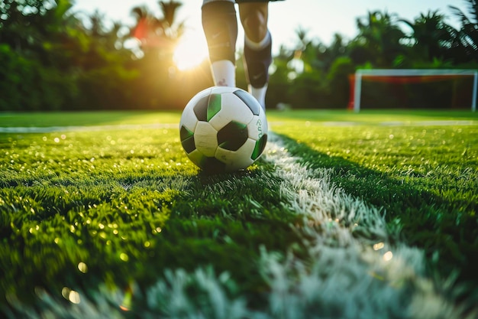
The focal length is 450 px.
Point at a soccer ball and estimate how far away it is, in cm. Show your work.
Location: (223, 129)
Endpoints: (179, 127), (266, 131)
Size in pixels = sqrt((266 - 179)^2 + (131 - 127)^2) = 87 px
Real size ≈ 22.0 cm
Depth = focal length * real size / size in pixels = 450 * 22.0 / 87 = 113.8 cm
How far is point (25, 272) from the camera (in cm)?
91.9
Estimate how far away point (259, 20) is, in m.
1.34
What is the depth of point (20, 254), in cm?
93.5
